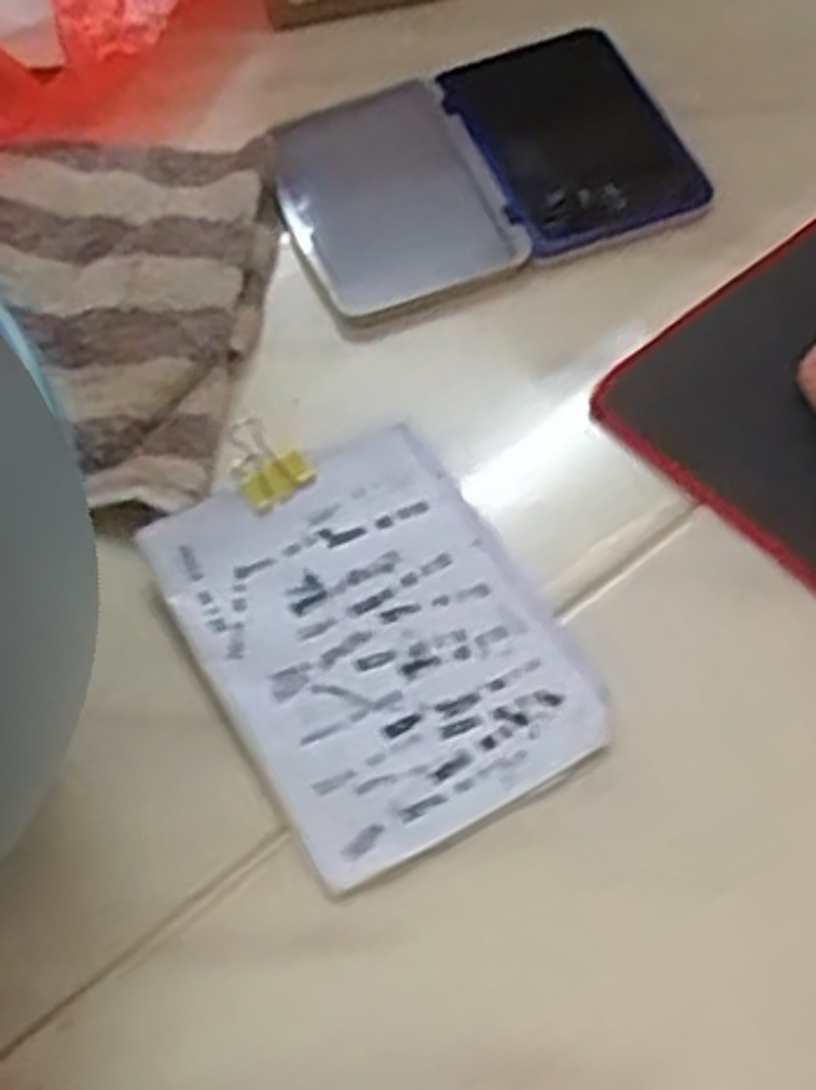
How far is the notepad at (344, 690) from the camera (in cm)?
45.7
